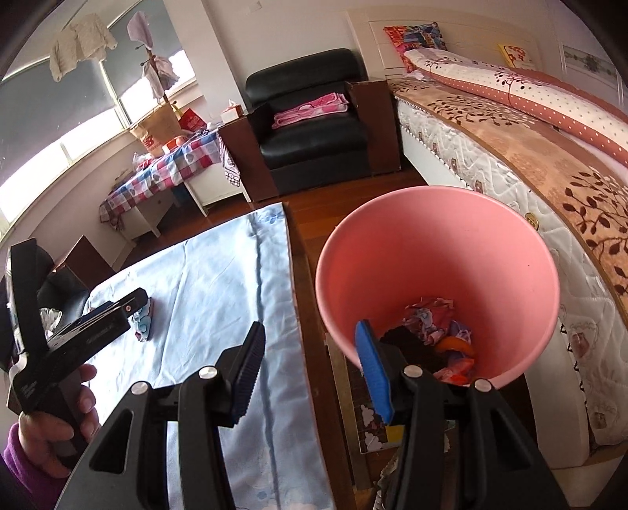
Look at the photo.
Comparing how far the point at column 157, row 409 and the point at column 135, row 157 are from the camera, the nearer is the point at column 157, row 409.
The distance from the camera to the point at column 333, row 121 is 1105 millimeters.
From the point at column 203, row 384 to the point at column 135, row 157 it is 2258 millimeters.
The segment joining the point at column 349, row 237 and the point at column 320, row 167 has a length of 1111 millimeters.
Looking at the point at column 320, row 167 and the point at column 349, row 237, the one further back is the point at column 320, row 167.
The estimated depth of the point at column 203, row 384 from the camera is 69 millimeters.
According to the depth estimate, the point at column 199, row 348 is 234 millimeters from the camera.
